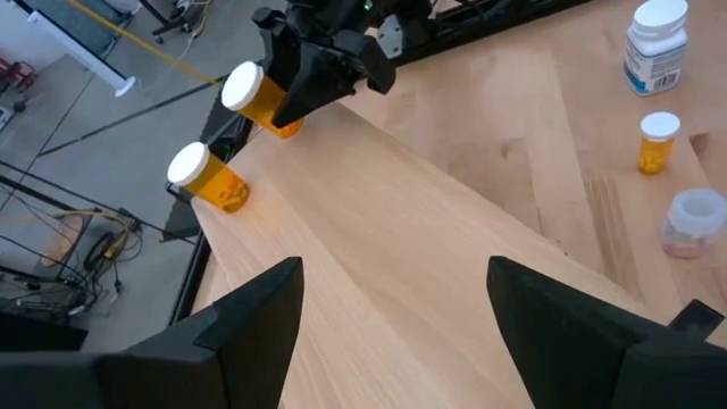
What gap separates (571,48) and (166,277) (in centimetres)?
216.9

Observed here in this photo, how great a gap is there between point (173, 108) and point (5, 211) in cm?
155.3

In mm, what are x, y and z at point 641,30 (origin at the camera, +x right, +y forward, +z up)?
(259, 342, 167)

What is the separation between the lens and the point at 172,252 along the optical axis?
212.6 cm

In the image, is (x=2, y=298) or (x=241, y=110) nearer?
(x=241, y=110)

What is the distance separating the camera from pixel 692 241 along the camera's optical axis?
0.279m

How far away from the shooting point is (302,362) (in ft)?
0.847

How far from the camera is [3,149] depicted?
4322mm

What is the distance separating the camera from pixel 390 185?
0.984 ft

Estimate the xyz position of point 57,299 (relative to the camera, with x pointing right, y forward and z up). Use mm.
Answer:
(-1974, 2322, -584)

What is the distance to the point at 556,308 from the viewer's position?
0.075 meters

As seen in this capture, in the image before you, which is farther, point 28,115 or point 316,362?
point 28,115

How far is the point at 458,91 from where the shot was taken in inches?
20.46

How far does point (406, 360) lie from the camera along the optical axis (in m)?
0.225

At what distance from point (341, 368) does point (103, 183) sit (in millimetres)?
3501

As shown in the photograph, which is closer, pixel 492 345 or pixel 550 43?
pixel 492 345

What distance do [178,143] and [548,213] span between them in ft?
9.425
